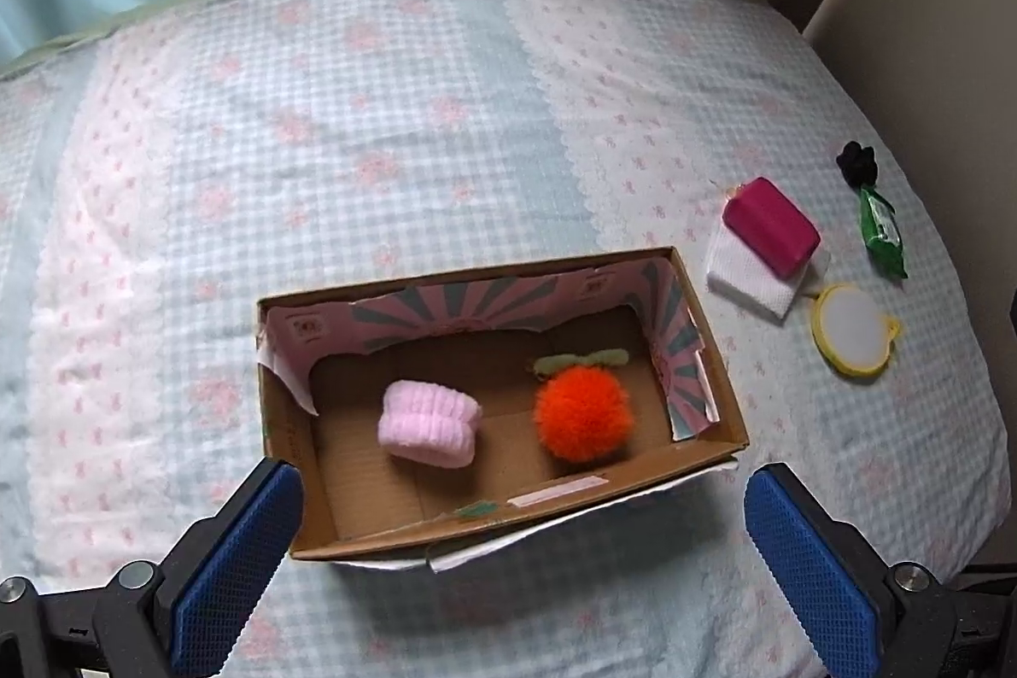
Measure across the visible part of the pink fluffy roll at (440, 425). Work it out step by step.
Actual size ≈ 7.0 cm
Edge pixels: (382, 414), (476, 433)
Apparent size = √((476 − 382)² + (433 − 414)²) = 96 px
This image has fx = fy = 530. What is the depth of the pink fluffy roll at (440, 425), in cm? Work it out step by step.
Distance = focal length × actual size / apparent size = 530 × 7.0 / 96 = 38.6 cm
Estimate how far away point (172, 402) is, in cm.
37.6
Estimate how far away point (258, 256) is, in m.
0.44
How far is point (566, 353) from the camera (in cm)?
45.3
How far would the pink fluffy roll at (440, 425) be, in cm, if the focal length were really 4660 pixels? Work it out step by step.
Distance = focal length × actual size / apparent size = 4660 × 7.0 / 96 = 339.8 cm
